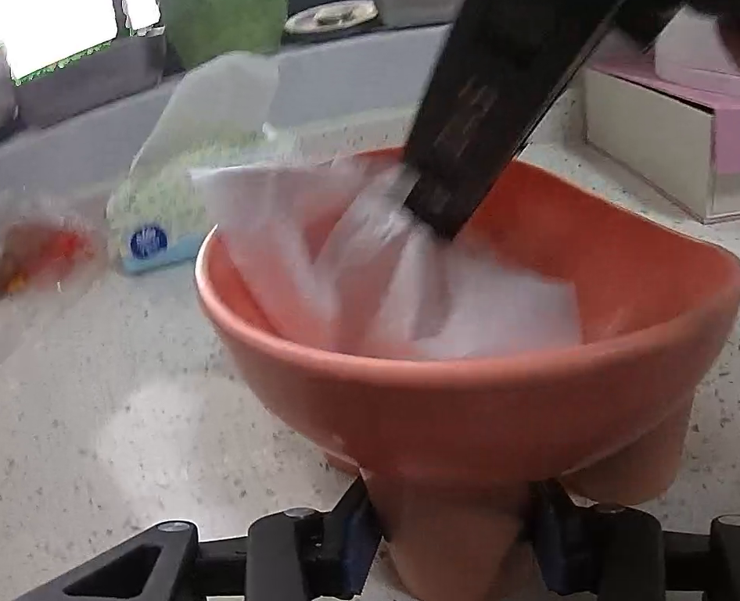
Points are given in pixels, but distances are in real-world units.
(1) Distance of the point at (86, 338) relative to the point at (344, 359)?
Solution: 27.7 cm.
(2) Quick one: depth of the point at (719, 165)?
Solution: 27.3 cm.
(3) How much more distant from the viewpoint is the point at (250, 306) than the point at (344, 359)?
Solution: 5.5 cm.
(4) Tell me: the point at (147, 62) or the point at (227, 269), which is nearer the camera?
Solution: The point at (227, 269).
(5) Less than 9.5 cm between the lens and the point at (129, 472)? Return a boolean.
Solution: False
